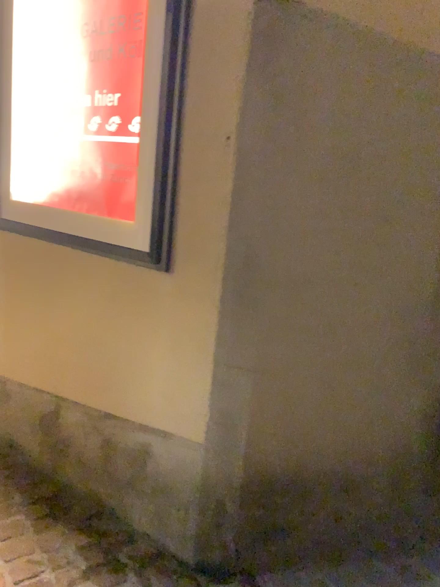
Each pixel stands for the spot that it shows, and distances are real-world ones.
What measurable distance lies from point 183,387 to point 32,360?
0.93 metres

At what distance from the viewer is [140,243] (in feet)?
5.09

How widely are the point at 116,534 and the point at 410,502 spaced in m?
1.13

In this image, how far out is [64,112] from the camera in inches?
77.7

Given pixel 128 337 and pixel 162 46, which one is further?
pixel 128 337

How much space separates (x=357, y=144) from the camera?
1397 mm

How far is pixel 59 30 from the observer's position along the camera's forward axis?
6.44 feet

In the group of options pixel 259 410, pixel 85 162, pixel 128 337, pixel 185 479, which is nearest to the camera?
pixel 259 410

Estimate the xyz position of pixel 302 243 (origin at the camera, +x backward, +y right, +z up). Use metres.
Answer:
(-1.39, 0.24, 0.13)

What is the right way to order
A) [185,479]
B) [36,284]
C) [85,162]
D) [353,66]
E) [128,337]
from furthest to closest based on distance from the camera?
1. [36,284]
2. [85,162]
3. [128,337]
4. [185,479]
5. [353,66]

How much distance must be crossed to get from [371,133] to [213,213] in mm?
517

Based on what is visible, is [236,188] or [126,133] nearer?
[236,188]

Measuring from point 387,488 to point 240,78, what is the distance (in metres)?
1.54

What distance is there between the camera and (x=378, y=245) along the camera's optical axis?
5.02ft

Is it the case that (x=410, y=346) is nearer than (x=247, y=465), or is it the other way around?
(x=247, y=465)

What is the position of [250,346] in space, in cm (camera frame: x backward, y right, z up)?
(-140, 9, -17)

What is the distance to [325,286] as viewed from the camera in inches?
57.6

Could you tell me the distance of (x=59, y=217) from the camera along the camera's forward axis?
1838mm

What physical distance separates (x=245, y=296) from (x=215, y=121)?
49 cm

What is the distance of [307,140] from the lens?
4.31ft

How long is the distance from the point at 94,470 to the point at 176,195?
3.80 feet

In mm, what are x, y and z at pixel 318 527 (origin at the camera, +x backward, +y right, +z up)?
(-1707, 349, -843)

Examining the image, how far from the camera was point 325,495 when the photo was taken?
1678 millimetres
